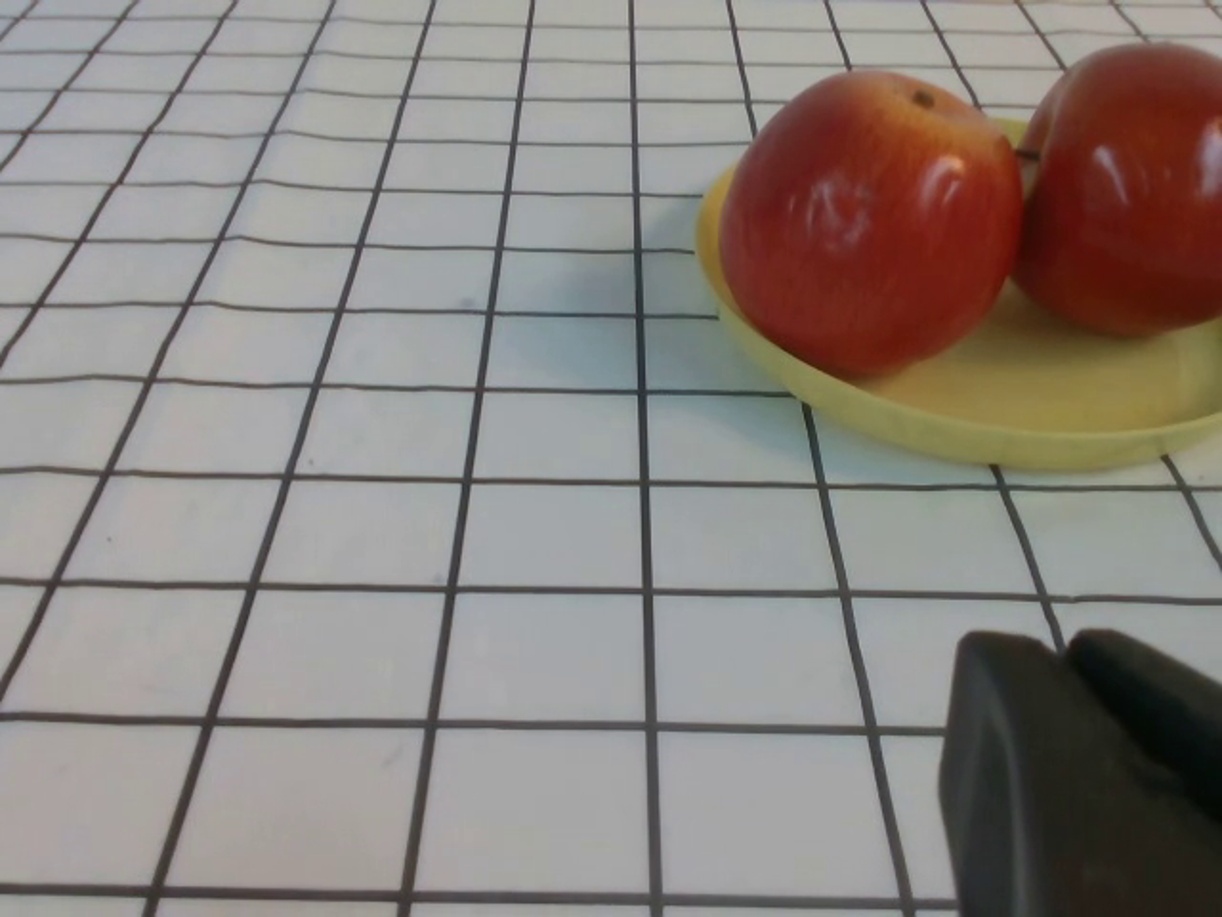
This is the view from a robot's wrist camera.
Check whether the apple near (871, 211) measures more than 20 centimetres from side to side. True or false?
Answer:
false
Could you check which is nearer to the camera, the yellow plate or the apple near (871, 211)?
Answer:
the apple
